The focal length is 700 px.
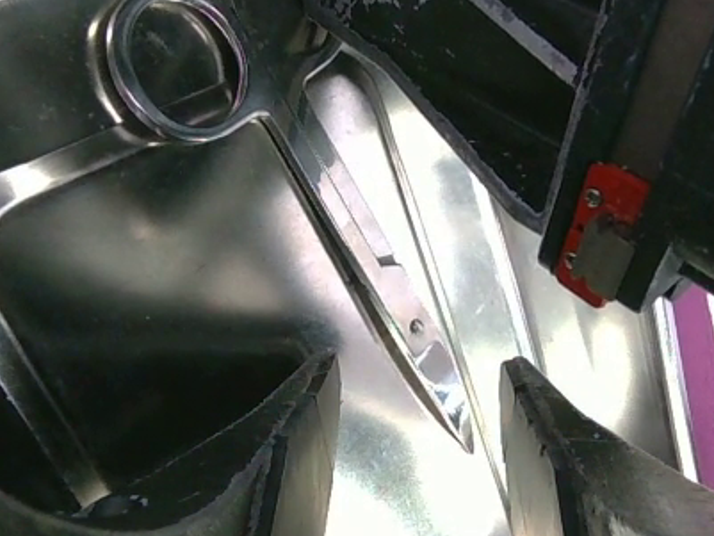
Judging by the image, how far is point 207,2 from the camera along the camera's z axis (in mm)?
129

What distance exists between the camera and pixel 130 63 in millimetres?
124

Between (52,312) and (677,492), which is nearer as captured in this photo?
(677,492)

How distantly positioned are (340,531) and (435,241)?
2.92 inches

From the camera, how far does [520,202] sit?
0.100 meters

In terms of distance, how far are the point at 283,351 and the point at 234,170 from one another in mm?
40

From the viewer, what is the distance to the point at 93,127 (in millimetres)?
121

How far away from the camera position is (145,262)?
0.425 feet

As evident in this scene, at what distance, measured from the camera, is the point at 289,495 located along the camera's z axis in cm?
10.1

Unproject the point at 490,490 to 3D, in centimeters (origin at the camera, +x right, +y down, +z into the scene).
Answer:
(3.9, 6.5, 19.8)

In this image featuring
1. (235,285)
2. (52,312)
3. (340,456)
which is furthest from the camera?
(340,456)

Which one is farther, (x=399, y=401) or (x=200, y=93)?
(x=399, y=401)

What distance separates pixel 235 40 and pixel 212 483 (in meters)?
0.085

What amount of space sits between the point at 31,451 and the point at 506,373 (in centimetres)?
8.7

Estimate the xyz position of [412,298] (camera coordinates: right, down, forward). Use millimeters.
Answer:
(14, 8, 171)

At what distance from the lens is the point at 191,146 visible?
13.2cm

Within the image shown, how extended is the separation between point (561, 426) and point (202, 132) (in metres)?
0.082

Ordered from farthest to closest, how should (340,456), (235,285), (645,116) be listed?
(340,456), (235,285), (645,116)

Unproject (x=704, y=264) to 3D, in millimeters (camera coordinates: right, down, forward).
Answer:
(36, 0, 69)

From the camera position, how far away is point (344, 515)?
0.545 feet

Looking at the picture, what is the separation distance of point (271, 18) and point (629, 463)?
0.345 feet

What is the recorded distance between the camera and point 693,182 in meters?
0.066

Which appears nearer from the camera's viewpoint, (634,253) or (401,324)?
(634,253)
